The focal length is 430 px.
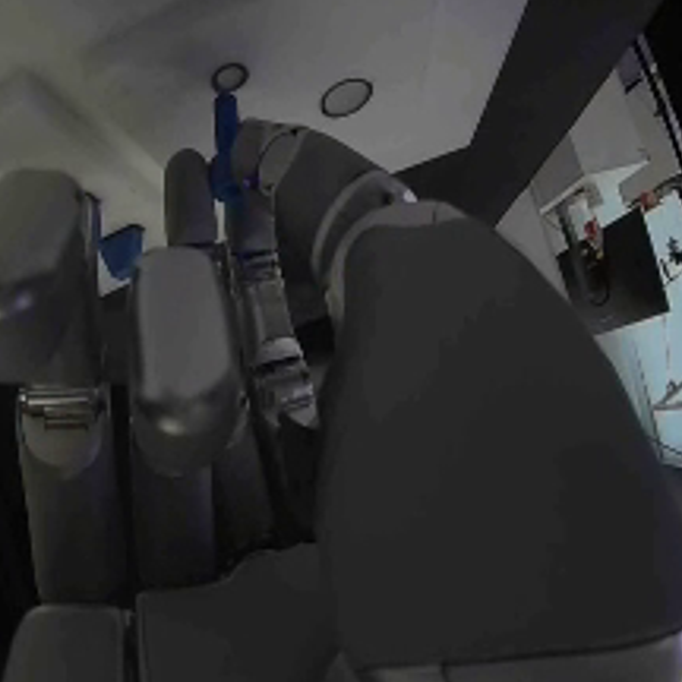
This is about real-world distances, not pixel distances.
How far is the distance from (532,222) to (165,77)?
165.7cm

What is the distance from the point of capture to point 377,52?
0.461 ft

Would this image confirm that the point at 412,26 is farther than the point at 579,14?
No

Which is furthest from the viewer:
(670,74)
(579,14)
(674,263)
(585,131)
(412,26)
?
(674,263)

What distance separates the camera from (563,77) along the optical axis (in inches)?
8.51

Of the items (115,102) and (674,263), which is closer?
(115,102)

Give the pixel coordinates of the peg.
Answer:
(228, 131)

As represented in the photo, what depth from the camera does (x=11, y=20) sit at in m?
0.078

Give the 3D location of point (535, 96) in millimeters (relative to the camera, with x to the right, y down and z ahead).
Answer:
(120, -119, 228)

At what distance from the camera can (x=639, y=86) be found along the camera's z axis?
1982 millimetres

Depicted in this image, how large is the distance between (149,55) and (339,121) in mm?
90

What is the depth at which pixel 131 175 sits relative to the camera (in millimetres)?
158

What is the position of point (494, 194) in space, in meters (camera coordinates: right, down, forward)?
(0.153, -0.116, 0.397)

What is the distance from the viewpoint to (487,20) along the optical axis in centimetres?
14.8

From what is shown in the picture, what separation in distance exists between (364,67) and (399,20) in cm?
2.3

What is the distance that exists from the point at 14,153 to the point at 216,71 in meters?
0.075

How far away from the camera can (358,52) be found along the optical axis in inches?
5.40

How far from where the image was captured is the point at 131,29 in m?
0.099
